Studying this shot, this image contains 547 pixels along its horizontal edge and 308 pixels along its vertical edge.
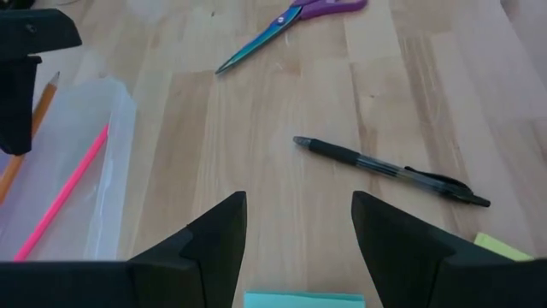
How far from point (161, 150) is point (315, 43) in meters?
0.19

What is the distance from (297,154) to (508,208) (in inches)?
5.79

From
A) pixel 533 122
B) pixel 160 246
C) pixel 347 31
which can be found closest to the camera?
pixel 160 246

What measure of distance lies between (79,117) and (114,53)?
103 mm

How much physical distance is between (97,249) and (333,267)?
0.542ft

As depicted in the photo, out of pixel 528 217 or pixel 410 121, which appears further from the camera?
pixel 410 121

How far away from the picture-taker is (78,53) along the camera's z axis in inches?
14.25

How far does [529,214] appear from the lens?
174 millimetres

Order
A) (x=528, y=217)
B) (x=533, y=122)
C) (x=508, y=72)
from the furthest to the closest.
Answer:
(x=508, y=72)
(x=533, y=122)
(x=528, y=217)

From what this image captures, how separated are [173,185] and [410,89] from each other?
0.22 m

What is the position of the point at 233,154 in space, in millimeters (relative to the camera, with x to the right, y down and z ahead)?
(-36, -2, 241)

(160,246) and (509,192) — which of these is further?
(509,192)

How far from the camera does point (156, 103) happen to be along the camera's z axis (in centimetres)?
29.0

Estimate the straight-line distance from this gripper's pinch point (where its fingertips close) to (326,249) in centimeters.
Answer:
9.6

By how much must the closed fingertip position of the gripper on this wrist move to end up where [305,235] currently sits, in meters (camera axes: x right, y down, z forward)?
(0.011, 0.037, 0.088)

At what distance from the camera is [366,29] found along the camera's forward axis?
0.28m

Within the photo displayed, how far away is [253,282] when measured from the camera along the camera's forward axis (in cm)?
19.1

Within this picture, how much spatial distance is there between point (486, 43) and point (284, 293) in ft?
0.87

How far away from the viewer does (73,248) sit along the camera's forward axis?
0.755 feet

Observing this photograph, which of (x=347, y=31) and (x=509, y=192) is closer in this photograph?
(x=509, y=192)

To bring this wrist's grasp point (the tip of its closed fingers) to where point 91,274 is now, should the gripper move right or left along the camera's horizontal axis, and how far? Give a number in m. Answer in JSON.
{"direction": "left", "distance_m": 0.034}

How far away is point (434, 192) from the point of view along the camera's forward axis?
19.2 centimetres

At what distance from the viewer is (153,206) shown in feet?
0.77

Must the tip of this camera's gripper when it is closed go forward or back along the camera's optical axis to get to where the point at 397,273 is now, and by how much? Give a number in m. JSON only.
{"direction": "back", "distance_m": 0.034}

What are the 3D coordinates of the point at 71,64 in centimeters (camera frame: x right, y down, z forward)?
(-26.5, -12.0, 35.4)

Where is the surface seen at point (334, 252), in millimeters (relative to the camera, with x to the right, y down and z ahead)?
(40, 65, 188)

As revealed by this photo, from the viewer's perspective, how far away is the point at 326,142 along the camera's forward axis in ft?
0.72
